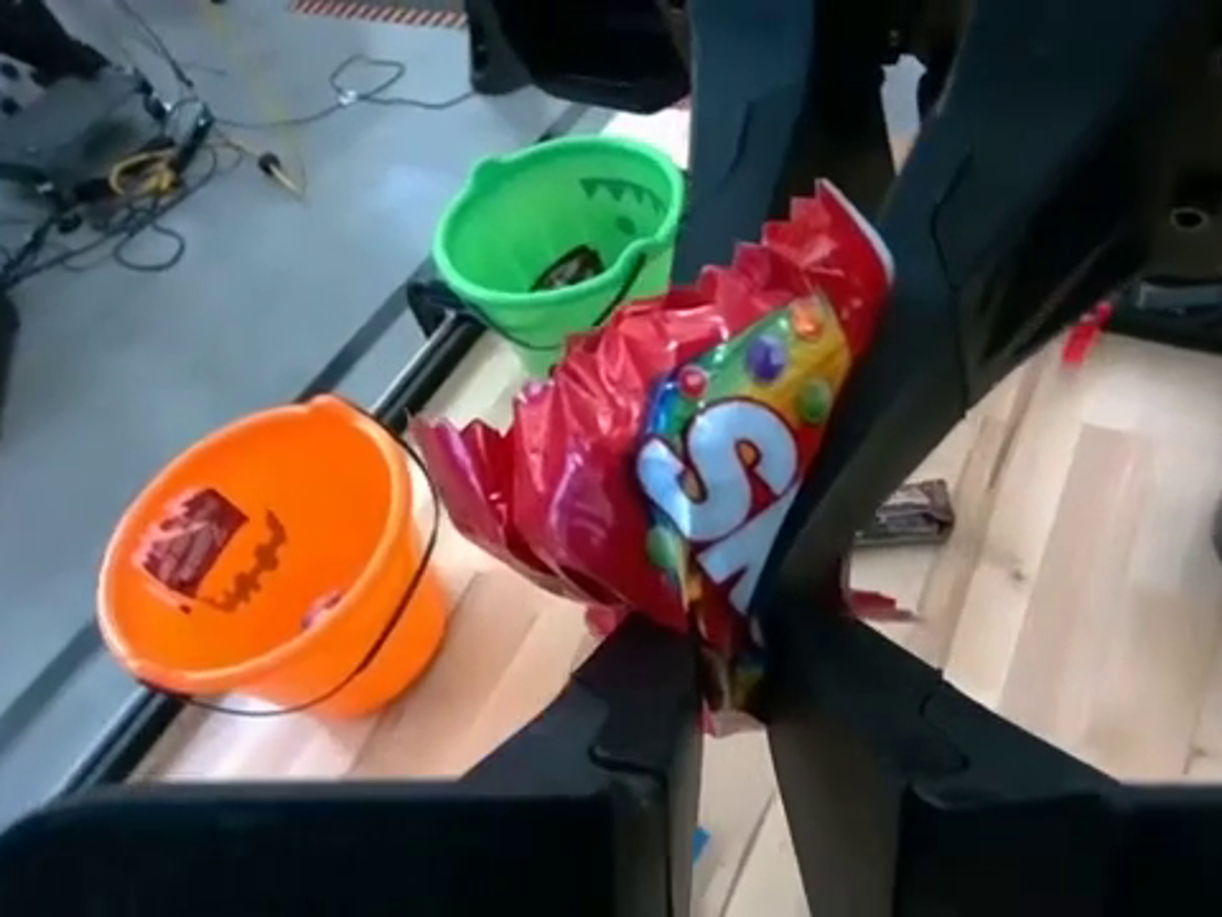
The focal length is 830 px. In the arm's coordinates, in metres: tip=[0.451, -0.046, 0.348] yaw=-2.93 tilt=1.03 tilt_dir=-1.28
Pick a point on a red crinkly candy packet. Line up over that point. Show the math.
Red crinkly candy packet: at (703, 436)
Where the gripper would land: (735, 610)
Offset right in the picture ≈ -0.001 m
Offset up in the picture ≈ -0.002 m
Picture right, in the arm's axes = (cos(yaw), sin(yaw)) = (cos(-2.93), sin(-2.93)) = (-0.978, -0.210)
Picture up, in the arm's axes = (-sin(yaw), cos(yaw)) = (0.210, -0.978)
Move = offset right × picture right + offset up × picture up = -0.001 × (-0.978, -0.210) + (-0.002) × (0.210, -0.978) = (0.001, 0.002) m
New position = tip + move = (0.451, -0.046) + (0.001, 0.002) = (0.452, -0.044) m
Length of the move = √(0.001² + 0.002²) = 0.002 m
Already lined up (within 0.02 m)? 0.002 < 0.02, so yes
